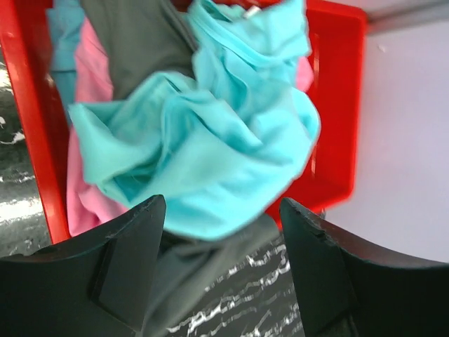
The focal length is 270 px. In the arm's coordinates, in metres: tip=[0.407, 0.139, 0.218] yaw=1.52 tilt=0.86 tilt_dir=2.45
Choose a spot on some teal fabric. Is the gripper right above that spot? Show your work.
Teal fabric: pixel (217, 142)
Spot straight below the gripper: (168, 179)
Offset right in the picture ≈ 0.043 m
Offset up in the picture ≈ 0.026 m
Picture right, in the arm's axes = (cos(yaw), sin(yaw)) = (cos(1.52), sin(1.52)) = (0.051, 0.999)
Picture up, in the arm's axes = (-sin(yaw), cos(yaw)) = (-0.999, 0.051)
Move = offset right × picture right + offset up × picture up = 0.043 × (0.051, 0.999) + 0.026 × (-0.999, 0.051) = (-0.024, 0.044) m
New position = tip + move = (0.407, 0.139) + (-0.024, 0.044) = (0.383, 0.183) m
Distance to move = √((-0.024)² + 0.044²) = 0.050 m
Lined up (within 0.02 m)? 0.050 ≥ 0.02, so no
